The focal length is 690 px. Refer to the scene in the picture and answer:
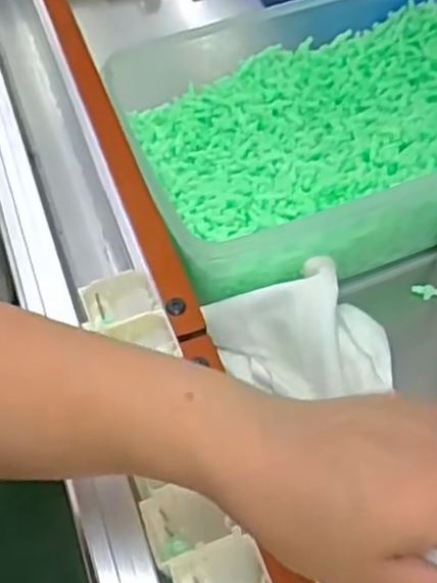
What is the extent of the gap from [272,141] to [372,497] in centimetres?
44.9

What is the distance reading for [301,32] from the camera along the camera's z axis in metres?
0.666

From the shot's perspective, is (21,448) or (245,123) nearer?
(21,448)

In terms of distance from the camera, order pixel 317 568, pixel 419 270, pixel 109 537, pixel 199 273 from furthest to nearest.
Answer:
pixel 419 270 → pixel 199 273 → pixel 109 537 → pixel 317 568

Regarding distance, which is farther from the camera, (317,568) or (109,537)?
(109,537)

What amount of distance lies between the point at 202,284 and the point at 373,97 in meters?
0.278

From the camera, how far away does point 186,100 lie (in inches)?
25.70

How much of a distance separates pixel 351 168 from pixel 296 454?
1.313 ft

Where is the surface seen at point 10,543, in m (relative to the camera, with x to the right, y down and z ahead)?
(-0.326, 0.396, 1.049)

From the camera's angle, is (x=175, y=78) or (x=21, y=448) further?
(x=175, y=78)

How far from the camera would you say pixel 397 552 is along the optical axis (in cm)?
22.4

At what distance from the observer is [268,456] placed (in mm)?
236

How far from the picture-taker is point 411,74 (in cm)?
67.3

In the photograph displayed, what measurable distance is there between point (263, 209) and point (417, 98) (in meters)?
0.209

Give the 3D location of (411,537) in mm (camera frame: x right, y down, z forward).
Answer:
(64, 81, 221)

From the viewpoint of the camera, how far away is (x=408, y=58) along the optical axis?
2.216 feet

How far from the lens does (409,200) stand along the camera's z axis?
0.529 m

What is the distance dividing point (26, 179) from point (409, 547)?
1.289 feet

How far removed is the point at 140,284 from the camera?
0.423 metres

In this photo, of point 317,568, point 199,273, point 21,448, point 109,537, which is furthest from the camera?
point 199,273

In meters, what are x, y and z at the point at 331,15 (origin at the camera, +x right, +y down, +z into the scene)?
(0.106, -0.259, 0.667)

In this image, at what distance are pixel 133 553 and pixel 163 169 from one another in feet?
1.096

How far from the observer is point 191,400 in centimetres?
24.8
